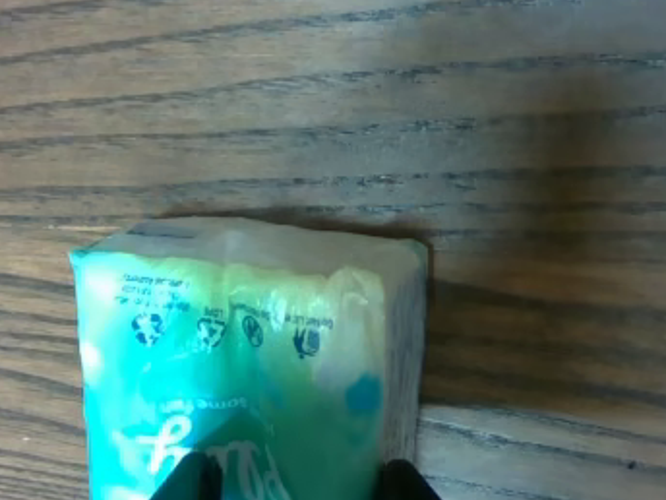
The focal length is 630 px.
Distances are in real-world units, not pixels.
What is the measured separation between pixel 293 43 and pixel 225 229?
0.032 metres

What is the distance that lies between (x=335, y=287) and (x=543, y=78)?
0.148ft

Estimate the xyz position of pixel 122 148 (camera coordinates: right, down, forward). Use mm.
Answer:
(-38, -18, 113)

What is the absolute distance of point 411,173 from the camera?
0.102 m

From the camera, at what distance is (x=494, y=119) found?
9.8 centimetres

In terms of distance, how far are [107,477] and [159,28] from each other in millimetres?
73

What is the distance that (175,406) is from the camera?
0.287ft

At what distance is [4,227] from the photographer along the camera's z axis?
0.123 metres

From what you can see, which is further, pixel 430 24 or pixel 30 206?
pixel 30 206

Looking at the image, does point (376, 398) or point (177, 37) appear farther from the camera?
point (177, 37)

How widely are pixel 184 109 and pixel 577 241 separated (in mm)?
69

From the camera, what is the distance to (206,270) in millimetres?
86

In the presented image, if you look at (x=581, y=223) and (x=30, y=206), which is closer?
(x=581, y=223)

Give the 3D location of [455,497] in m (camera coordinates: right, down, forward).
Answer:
(0.022, 0.045, 0.113)

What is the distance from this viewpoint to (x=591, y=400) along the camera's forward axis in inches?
4.08

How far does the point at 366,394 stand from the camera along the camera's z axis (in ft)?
0.276

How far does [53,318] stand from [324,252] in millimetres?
65

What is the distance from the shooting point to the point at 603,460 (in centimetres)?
10.6

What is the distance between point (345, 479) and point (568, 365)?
0.142ft

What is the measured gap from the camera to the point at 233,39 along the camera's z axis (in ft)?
0.342

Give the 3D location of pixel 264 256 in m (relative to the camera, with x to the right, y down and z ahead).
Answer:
(-0.010, 0.001, 0.090)
